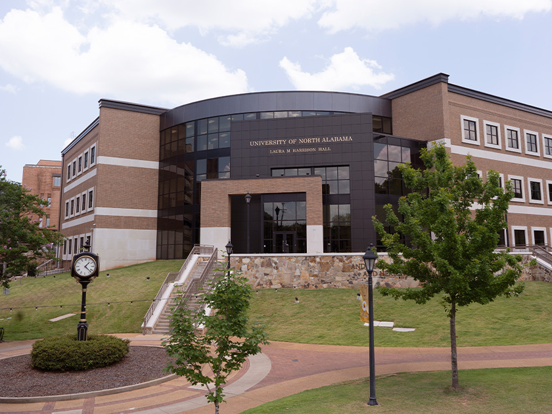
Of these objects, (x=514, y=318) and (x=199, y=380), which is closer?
(x=199, y=380)

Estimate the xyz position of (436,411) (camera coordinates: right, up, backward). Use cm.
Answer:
(375, -477, -981)

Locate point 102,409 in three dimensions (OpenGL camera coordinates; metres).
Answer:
(-4.45, -5.20, -11.02)

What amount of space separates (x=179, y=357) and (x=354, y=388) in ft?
19.1

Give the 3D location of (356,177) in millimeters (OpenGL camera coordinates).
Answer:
(6939, 2573, -36177)

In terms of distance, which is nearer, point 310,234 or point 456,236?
point 456,236

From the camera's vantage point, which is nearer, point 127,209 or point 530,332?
point 530,332

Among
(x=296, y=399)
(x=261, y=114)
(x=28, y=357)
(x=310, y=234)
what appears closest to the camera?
(x=296, y=399)

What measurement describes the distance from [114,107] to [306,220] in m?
25.1

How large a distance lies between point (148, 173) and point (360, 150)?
23.2 meters

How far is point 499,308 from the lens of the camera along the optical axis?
23.2 meters

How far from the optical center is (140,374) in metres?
13.9

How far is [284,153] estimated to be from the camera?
37.5 meters

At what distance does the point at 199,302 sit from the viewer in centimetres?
895

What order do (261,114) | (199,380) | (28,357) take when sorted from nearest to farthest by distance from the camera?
(199,380)
(28,357)
(261,114)

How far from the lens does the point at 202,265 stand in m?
29.2

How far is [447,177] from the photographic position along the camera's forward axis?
12.6m

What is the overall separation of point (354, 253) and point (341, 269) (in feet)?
5.56

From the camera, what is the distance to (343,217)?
119 feet

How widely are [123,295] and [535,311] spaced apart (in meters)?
25.8

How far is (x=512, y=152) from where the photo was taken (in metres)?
41.3

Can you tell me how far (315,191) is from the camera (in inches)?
1326

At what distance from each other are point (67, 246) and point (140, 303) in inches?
1139
